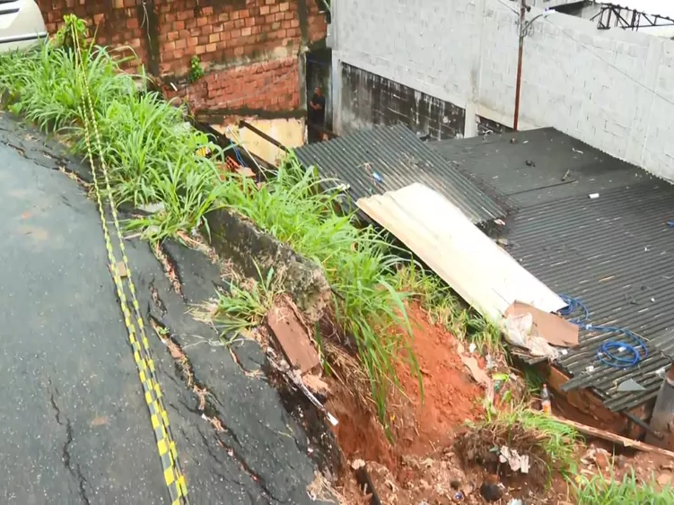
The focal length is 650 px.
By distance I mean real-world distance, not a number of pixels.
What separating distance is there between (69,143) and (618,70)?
6.96m

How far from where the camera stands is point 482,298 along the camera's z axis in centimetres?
590

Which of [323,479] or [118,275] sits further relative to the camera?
[118,275]

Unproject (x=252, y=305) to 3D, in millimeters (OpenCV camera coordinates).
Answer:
(-495, 311, 3793)

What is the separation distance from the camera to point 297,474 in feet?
9.85

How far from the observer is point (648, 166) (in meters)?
8.74

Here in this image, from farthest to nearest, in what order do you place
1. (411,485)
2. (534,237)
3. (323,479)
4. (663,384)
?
(534,237)
(663,384)
(411,485)
(323,479)

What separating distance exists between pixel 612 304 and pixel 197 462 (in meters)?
4.58

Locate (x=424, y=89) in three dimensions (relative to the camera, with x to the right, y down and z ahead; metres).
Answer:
(1.63, -3.06, 12.13)

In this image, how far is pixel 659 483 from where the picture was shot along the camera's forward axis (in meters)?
4.38

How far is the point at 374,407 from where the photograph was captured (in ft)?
12.3

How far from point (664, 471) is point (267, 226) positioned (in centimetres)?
324

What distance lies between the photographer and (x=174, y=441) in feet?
10.1

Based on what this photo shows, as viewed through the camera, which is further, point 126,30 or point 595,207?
point 126,30

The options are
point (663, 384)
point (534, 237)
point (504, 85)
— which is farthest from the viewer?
point (504, 85)

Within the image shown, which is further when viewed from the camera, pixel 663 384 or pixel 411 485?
pixel 663 384

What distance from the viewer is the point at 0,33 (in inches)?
286

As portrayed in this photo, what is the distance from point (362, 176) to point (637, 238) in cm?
316

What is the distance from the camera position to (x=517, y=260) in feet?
22.0

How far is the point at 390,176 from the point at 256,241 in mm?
3651

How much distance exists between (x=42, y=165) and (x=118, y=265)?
1.87 m

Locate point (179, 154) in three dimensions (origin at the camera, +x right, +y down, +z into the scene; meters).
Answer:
(-1.25, -0.78, 5.14)

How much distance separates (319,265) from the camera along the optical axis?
3.80 m
